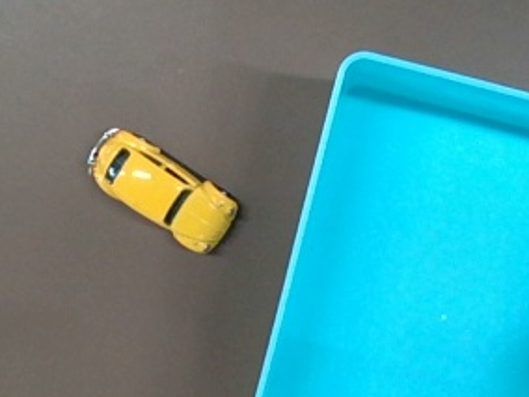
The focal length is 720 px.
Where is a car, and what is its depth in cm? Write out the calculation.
Pixel: (162, 192)
Endpoints: (97, 145), (226, 234)
Apparent size = sqrt((226 - 97)^2 + (234 - 145)^2) = 157 px
Actual size: about 11.2 cm
Depth = focal length * actual size / apparent size = 720 * 11.2 / 157 = 51.4 cm
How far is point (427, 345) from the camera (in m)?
0.54
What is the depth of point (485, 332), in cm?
53.9
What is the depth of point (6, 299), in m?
0.55
